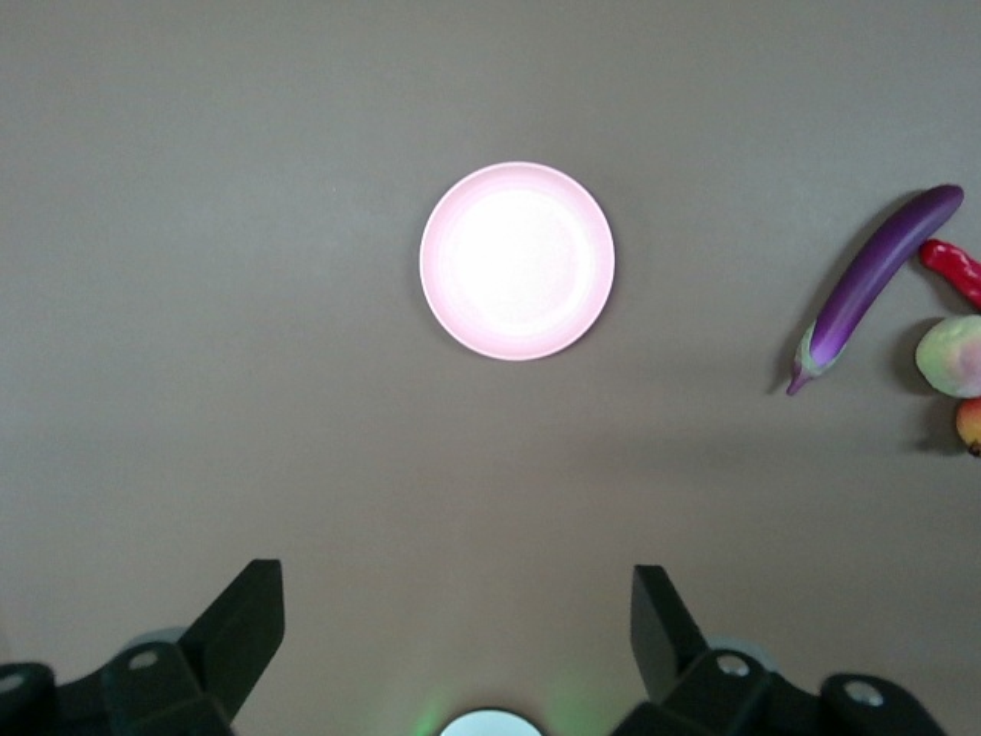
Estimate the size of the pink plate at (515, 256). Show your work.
True span ≈ 19.8 cm
Edge pixels: (517, 163), (517, 359)
Span in pixels = 359 − 163 = 196 px
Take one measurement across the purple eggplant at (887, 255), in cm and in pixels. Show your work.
True span ≈ 23.0 cm
Edge pixels: (792, 374), (945, 184)
Span in pixels = √((945 − 792)² + (374 − 184)²) = 244 px
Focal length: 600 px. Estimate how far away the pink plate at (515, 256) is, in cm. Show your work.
Depth = focal length × true span / span in pixels = 600 × 19.8 / 196 = 60.6 cm
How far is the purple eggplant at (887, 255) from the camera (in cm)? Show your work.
Depth = focal length × true span / span in pixels = 600 × 23.0 / 244 = 56.6 cm
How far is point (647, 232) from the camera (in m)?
0.62
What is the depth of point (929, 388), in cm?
63.0
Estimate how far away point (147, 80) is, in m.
0.62
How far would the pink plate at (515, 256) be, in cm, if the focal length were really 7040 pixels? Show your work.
Depth = focal length × true span / span in pixels = 7040 × 19.8 / 196 = 711.2 cm
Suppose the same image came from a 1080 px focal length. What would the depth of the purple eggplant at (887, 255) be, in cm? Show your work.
Depth = focal length × true span / span in pixels = 1080 × 23.0 / 244 = 101.8 cm
